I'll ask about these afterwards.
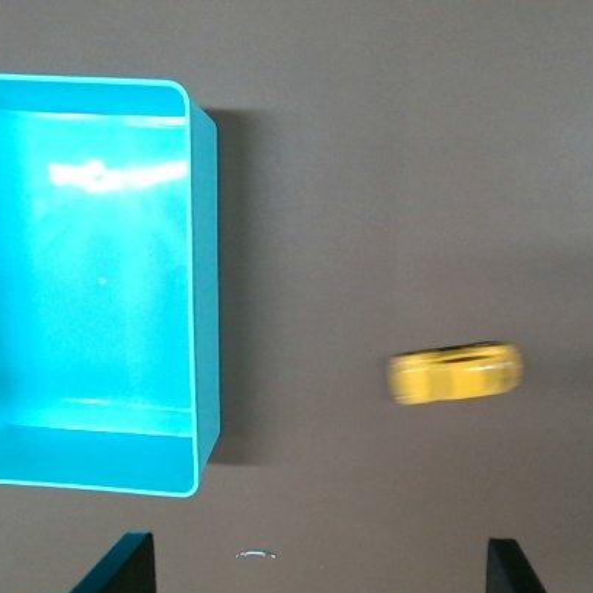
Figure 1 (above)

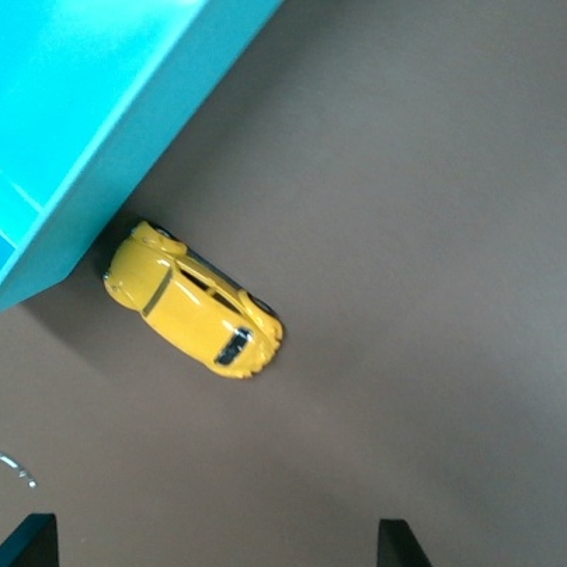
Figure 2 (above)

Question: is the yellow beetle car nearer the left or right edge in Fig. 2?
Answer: left

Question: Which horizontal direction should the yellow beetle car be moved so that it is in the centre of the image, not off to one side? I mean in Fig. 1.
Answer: left

